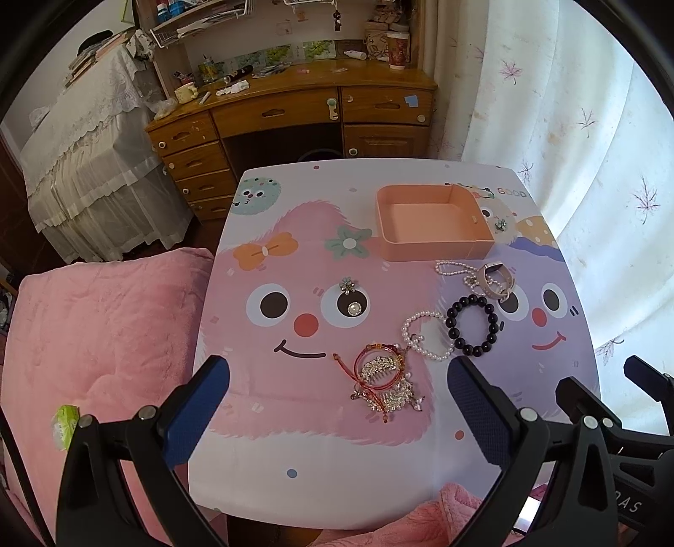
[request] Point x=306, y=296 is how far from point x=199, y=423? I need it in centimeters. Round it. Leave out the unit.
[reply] 30
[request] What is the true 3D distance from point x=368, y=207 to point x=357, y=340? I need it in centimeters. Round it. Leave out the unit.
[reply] 24
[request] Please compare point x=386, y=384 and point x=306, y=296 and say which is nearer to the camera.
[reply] point x=386, y=384
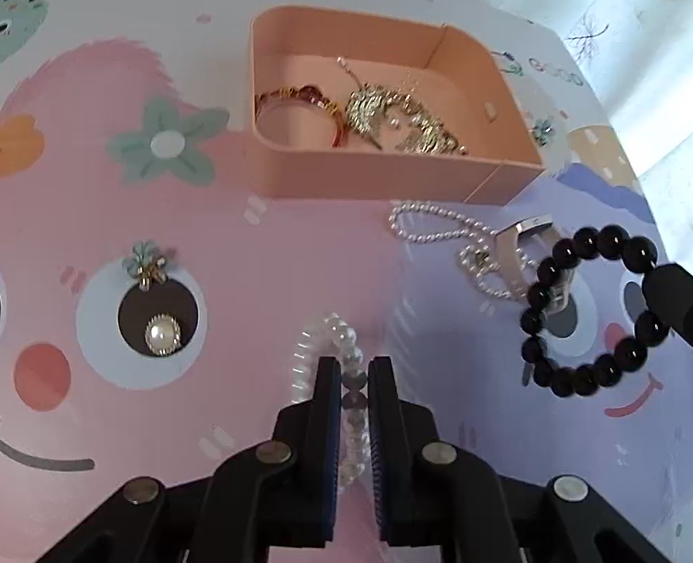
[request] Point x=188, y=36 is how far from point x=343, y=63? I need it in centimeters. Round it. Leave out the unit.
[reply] 12
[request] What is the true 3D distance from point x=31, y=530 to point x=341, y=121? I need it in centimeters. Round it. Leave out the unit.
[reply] 30
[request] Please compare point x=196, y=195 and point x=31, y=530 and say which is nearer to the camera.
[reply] point x=31, y=530
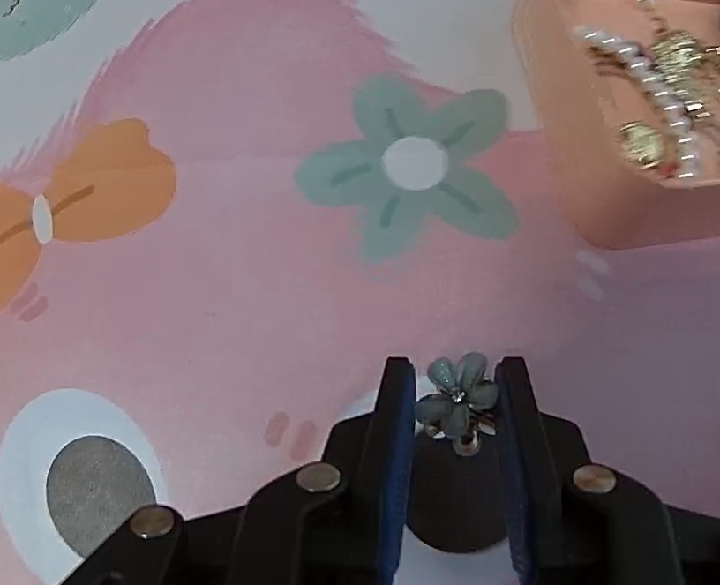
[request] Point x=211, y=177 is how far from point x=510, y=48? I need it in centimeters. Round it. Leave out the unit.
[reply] 13
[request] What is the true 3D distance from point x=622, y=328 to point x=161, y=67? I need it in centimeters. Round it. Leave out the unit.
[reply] 20
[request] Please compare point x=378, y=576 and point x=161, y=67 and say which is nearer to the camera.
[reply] point x=378, y=576
